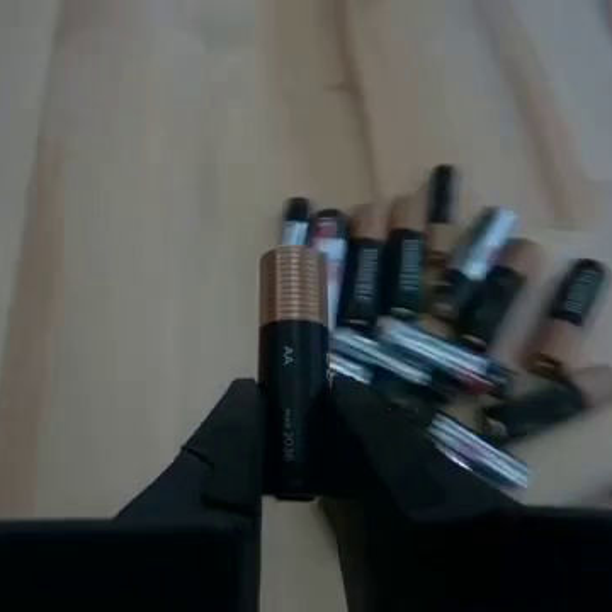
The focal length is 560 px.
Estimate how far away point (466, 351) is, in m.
0.18
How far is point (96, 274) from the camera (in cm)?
19.6
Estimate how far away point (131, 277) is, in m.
0.20
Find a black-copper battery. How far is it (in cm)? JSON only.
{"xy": [517, 266], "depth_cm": 20.0}
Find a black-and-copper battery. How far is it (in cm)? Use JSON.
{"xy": [293, 334], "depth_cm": 10.2}
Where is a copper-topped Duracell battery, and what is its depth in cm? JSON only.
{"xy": [558, 339], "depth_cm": 19.2}
